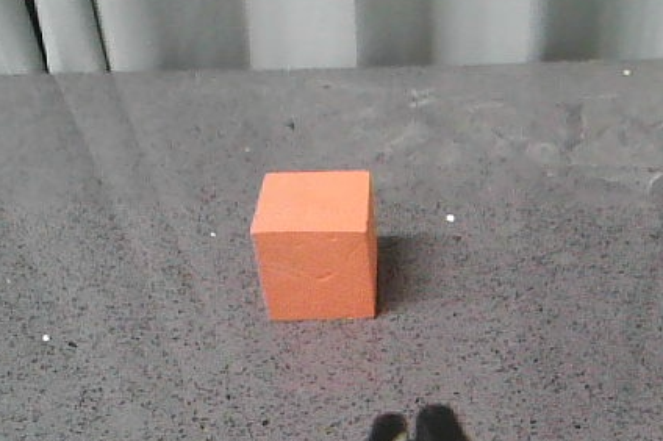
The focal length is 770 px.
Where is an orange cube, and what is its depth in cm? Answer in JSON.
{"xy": [313, 233], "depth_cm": 39.1}
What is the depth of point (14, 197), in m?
0.54
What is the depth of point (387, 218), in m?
0.50
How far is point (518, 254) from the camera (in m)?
0.47
